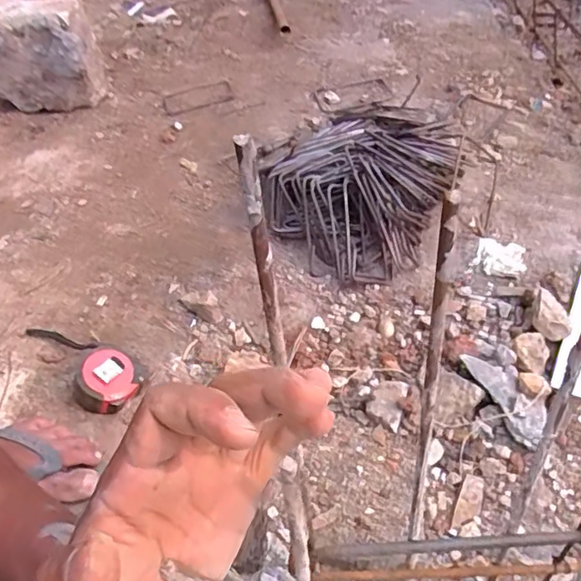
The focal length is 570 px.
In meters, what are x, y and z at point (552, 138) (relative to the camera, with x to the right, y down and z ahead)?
(0.489, -0.283, 1.061)

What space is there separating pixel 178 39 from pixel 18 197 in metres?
0.600

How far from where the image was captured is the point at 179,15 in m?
1.425

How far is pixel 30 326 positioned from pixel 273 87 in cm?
67.4

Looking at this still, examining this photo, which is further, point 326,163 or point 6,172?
point 6,172

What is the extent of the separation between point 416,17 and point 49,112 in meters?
0.814

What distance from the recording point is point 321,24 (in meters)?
1.282

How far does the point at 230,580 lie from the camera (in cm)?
57.9

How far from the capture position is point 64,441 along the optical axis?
62.4 cm

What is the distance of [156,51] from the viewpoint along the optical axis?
4.306 feet

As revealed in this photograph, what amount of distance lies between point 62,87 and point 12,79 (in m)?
0.094

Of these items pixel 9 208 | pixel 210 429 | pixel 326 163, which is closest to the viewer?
pixel 210 429

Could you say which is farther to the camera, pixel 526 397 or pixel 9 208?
pixel 9 208

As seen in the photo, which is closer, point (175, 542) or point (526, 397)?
point (175, 542)

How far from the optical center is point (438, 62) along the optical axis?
1155 mm

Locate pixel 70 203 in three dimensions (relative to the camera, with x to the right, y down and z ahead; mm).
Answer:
(-365, -144, 944)

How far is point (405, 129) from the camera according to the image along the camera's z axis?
2.903ft

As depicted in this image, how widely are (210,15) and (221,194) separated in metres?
0.715

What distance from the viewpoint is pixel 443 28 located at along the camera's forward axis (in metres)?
1.217

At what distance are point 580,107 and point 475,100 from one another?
9.72 inches

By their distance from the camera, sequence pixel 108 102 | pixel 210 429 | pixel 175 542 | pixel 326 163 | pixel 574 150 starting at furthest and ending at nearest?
1. pixel 108 102
2. pixel 574 150
3. pixel 326 163
4. pixel 175 542
5. pixel 210 429

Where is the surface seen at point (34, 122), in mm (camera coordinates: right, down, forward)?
(-514, -337, 1143)

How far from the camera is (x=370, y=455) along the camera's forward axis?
0.665m
